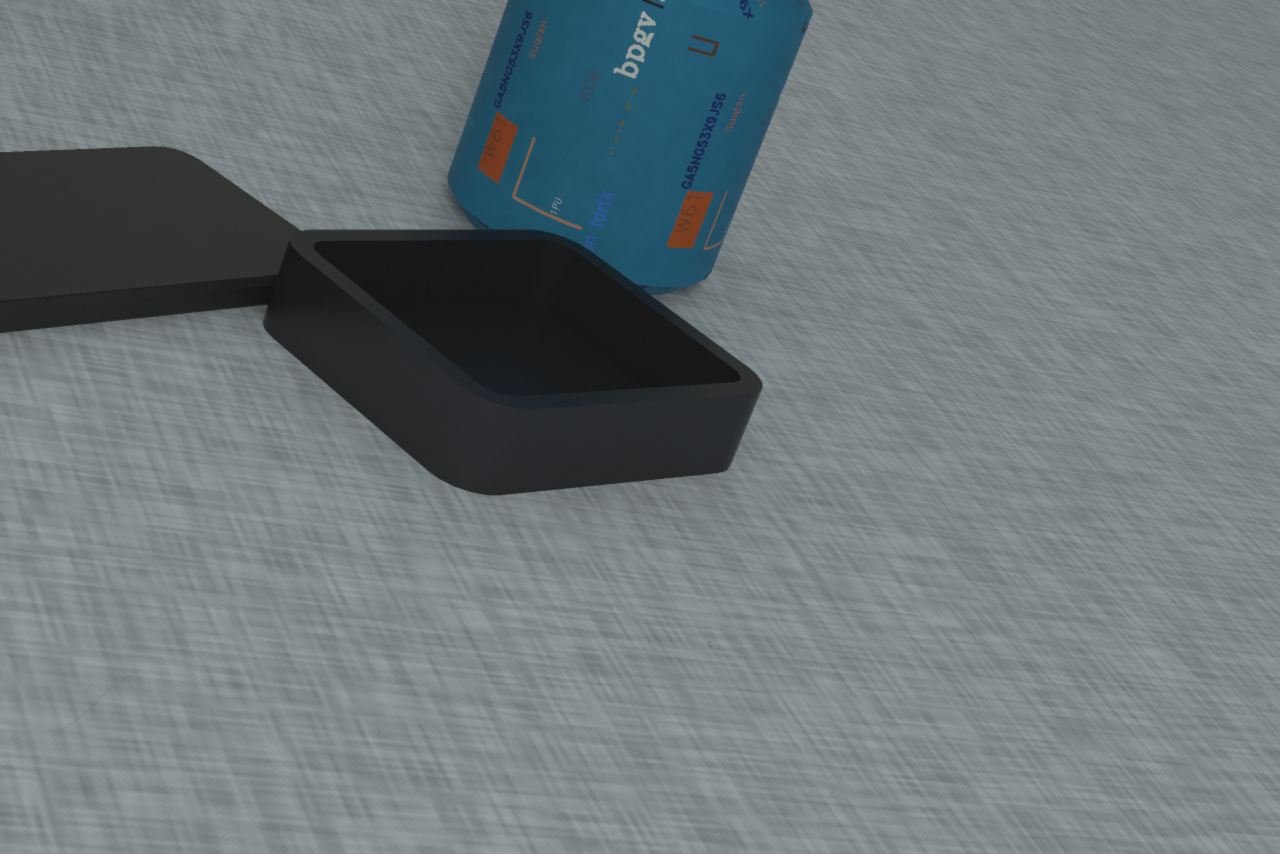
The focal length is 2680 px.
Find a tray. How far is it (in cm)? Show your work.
Position in the image: (511, 345)
Opposite edges: (301, 362), (741, 362)
Size in the image = 741 − 301 = 440 px
True size ≈ 11.3 cm
Distance = focal length × true size ÷ size in the image = 2680 × 11.3 ÷ 440 = 68.8 cm
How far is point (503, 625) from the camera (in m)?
0.56
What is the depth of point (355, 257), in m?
0.67
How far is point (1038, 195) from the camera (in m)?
1.01
